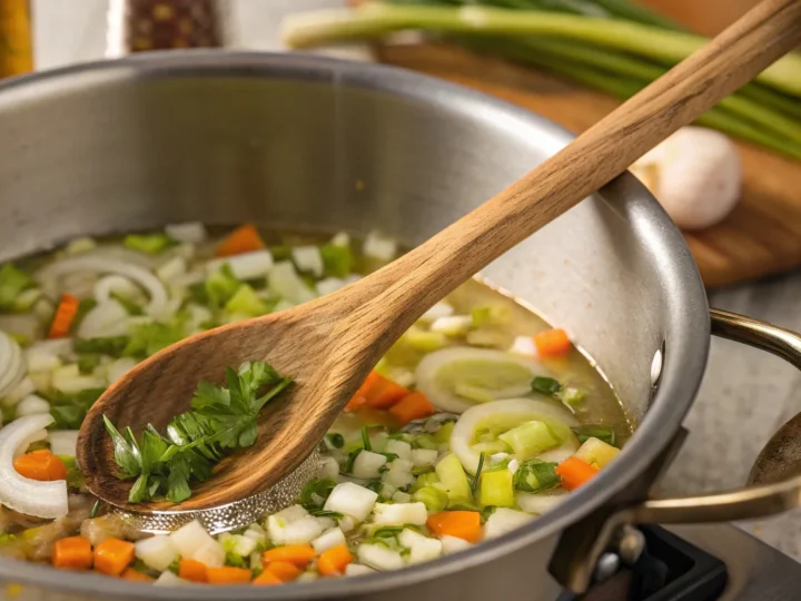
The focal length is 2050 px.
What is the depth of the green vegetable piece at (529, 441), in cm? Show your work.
Edges: (511, 451), (552, 428)
True size ≈ 1.6 cm
Size in the image = √((552 - 511)² + (451 - 428)²) = 47 px
Distance = focal length · true size / size in the image = 2050 · 1.6 / 47 = 69.8 cm
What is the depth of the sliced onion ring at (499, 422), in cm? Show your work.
Edges: (450, 447), (575, 419)
True size ≈ 4.4 cm
Size in the image = √((575 - 450)² + (447 - 419)²) = 128 px
Distance = focal length · true size / size in the image = 2050 · 4.4 / 128 = 70.5 cm
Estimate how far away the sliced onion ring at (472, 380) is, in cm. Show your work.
Edges: (417, 389), (531, 358)
True size ≈ 4.2 cm
Size in the image = √((531 - 417)² + (389 - 358)²) = 118 px
Distance = focal length · true size / size in the image = 2050 · 4.2 / 118 = 73.0 cm
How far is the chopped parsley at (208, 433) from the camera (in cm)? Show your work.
Edges: (113, 451), (292, 383)
True size ≈ 6.3 cm
Size in the image = √((292 - 113)² + (451 - 383)²) = 191 px
Distance = focal length · true size / size in the image = 2050 · 6.3 / 191 = 67.6 cm
